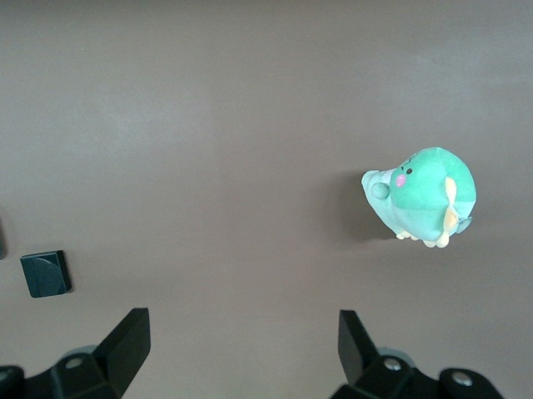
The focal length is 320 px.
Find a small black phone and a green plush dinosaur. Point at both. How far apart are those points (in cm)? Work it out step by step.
Small black phone: pixel (46, 273), depth ≈ 60.5 cm
Green plush dinosaur: pixel (420, 195), depth ≈ 40.7 cm
Gap in the image plane ≈ 63.1 cm
Depth gap = 60.5 - 40.7 = 19.8 cm
Total distance = √(gap in the image plane² + depth gap²) = √(63.1² + 19.8²) = 66.1 cm
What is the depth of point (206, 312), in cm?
62.4
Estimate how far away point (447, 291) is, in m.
0.606
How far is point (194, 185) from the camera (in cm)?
58.7
